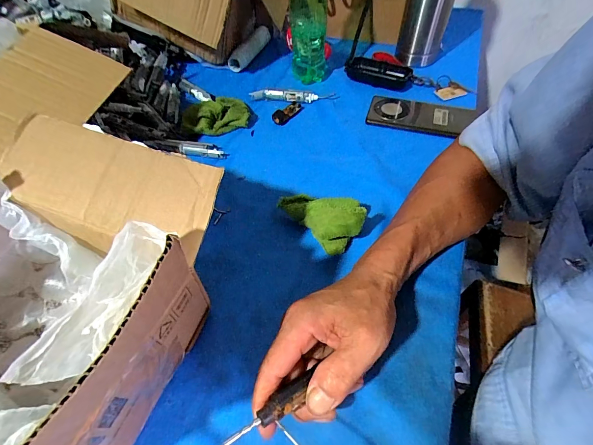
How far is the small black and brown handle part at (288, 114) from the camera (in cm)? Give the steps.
Edge pixels: (274, 123), (298, 103)
Real span ≈ 5.2 cm
Apparent span = √((298 - 274)² + (123 - 103)²) = 31 px
Focal length ≈ 300 px
Distance from the camera = focal length · real span / apparent span = 300 · 5.2 / 31 = 50.3 cm
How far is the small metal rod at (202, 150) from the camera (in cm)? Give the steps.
Edge pixels: (177, 148), (227, 154)
Real span ≈ 7.4 cm
Apparent span = √((227 - 177)² + (154 - 148)²) = 50 px
Distance from the camera = focal length · real span / apparent span = 300 · 7.4 / 50 = 44.4 cm
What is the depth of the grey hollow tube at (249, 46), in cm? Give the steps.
Edge pixels: (229, 69), (268, 29)
Real span ≈ 11.4 cm
Apparent span = √((268 - 229)² + (69 - 29)²) = 56 px
Distance from the camera = focal length · real span / apparent span = 300 · 11.4 / 56 = 61.1 cm
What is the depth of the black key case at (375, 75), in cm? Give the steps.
Edge pixels: (345, 66), (412, 81)
Real span ≈ 12.4 cm
Apparent span = √((412 - 345)² + (81 - 66)²) = 69 px
Distance from the camera = focal length · real span / apparent span = 300 · 12.4 / 69 = 53.9 cm
